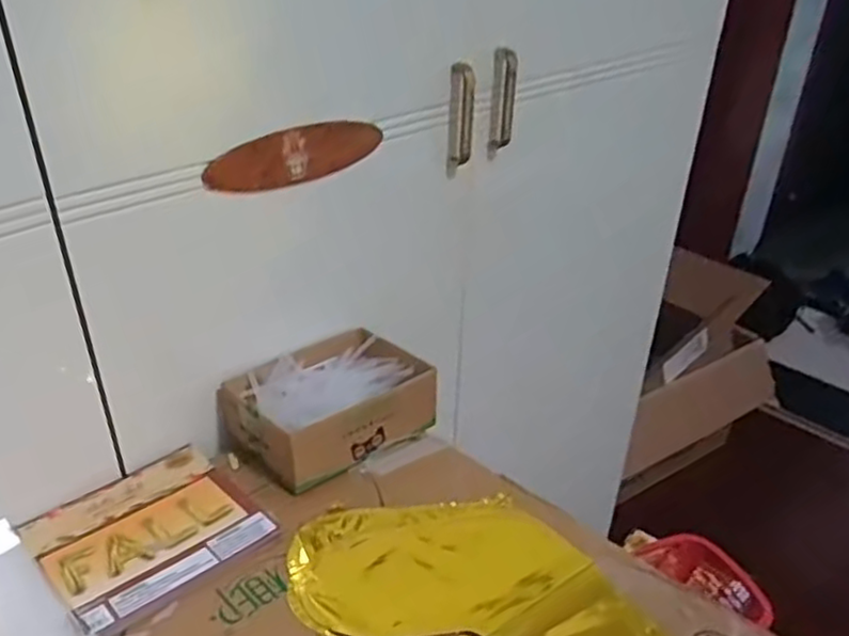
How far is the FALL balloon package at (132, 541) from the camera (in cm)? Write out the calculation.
Endpoints: (57, 595), (233, 484)
True size ~ 18.4 cm
Size in pixels = sqrt((233 - 57)**2 + (595 - 484)**2) = 208 px
Focal length ~ 740 px
Distance = focal length * true size / size in pixels = 740 * 18.4 / 208 = 65.5 cm
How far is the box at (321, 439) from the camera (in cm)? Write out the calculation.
Endpoints: (240, 449), (425, 361)
True size ~ 20.9 cm
Size in pixels = sqrt((425 - 240)**2 + (449 - 361)**2) = 205 px
Distance = focal length * true size / size in pixels = 740 * 20.9 / 205 = 75.4 cm
